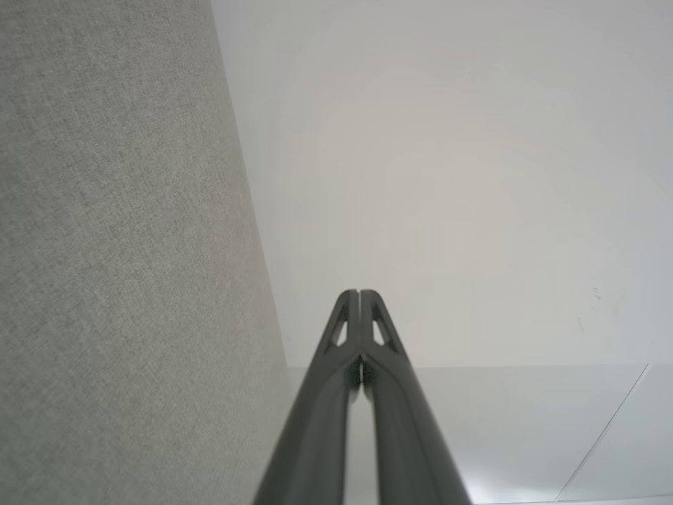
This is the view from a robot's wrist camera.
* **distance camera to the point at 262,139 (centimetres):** 55.6
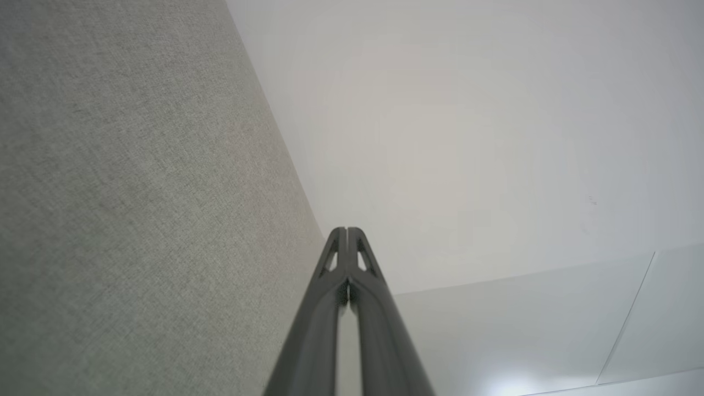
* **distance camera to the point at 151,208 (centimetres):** 16.9
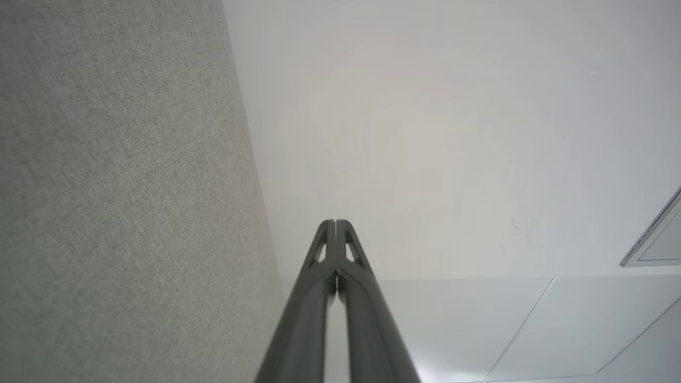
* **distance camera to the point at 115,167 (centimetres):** 15.4
